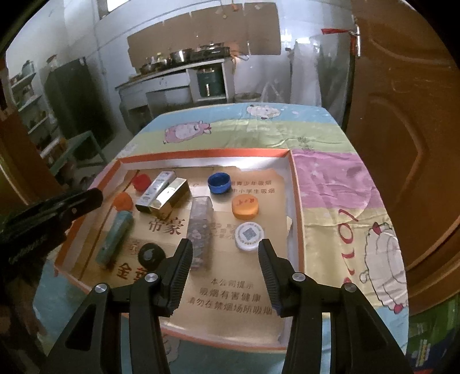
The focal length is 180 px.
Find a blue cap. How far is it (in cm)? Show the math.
Pixel: (219, 182)
Edge pixels: (208, 184), (230, 181)
Span in the image = sqrt((230 - 208)**2 + (184 - 181)**2) = 22 px
True span ~ 2.9 cm
Distance = focal length * true span / span in the image = 180 * 2.9 / 22 = 23.7 cm
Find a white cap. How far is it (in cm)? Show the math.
Pixel: (249, 233)
Edge pixels: (249, 221), (249, 251)
Span in the image = 251 - 221 = 30 px
True span ~ 3.0 cm
Distance = focal length * true span / span in the image = 180 * 3.0 / 30 = 18.0 cm
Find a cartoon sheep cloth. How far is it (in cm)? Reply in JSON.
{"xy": [179, 133], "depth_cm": 38.4}
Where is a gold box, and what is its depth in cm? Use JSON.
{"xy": [165, 201], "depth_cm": 20.4}
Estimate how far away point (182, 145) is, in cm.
34.0
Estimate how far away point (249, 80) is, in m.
1.600
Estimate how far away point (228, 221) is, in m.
0.195
